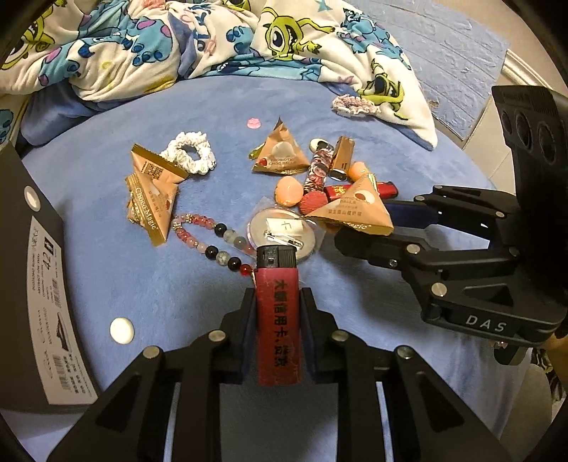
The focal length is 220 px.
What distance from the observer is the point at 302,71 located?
1.209ft

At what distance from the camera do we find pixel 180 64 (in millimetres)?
333

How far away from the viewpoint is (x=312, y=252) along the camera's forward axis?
163mm

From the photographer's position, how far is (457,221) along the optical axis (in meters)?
0.12

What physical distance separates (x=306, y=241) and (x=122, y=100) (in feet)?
1.53

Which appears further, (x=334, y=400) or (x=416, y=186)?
(x=416, y=186)

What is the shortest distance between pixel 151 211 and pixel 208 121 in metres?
0.18

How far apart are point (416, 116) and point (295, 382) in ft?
1.30

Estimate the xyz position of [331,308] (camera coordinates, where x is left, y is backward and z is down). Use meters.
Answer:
(-0.036, -0.140, 0.048)

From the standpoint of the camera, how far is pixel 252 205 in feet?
0.59

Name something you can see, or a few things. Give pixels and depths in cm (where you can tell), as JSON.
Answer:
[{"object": "round mirror", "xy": [284, 231]}, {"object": "bead bracelet", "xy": [212, 238]}, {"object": "dark red lighter", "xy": [278, 320], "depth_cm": 10.7}, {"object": "white scrunchie", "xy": [189, 152]}, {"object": "white pill-like disc", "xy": [121, 330], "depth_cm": 10.7}]

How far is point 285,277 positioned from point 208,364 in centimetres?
6.3

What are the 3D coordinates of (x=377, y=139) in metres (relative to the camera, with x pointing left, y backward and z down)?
(-0.141, -0.266, -0.140)

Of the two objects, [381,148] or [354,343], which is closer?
[354,343]

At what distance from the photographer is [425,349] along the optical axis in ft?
0.41

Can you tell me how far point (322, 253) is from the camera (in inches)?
6.42

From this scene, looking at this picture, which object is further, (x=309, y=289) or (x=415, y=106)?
(x=415, y=106)

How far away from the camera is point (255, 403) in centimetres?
10.3
